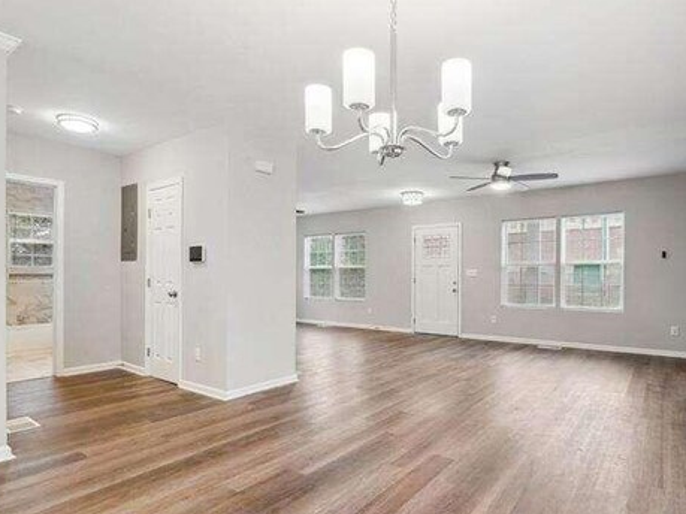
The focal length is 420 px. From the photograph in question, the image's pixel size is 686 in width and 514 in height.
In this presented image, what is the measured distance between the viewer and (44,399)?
13.6 ft

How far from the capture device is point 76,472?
2.63 m

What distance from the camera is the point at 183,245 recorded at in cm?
459

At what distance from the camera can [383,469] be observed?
250 cm

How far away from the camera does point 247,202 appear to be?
4279 mm

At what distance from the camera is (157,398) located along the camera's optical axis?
414 centimetres

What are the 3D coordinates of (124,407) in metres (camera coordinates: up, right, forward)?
(-1.31, -1.87, 3.88)

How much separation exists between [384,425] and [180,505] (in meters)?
1.55

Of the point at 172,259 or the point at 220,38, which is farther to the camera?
the point at 172,259

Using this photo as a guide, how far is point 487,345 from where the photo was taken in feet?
21.8

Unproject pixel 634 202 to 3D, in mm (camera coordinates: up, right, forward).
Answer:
(801, 4293, 5836)

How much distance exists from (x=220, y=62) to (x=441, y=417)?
10.2ft

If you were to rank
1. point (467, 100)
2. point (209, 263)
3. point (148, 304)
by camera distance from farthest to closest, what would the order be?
point (148, 304)
point (209, 263)
point (467, 100)

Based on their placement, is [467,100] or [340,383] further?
[340,383]

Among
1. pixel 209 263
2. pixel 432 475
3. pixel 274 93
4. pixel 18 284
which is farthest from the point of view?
pixel 18 284

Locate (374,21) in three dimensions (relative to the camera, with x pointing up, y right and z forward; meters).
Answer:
(1.30, 0.18, 2.37)

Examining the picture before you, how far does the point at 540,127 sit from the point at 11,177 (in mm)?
5356

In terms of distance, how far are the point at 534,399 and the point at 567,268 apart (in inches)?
137

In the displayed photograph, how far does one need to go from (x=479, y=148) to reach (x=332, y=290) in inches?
222

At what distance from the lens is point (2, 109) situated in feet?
9.52

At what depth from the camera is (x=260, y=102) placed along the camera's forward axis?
360 centimetres

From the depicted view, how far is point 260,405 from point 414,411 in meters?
1.36

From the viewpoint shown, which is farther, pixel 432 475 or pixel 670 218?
pixel 670 218
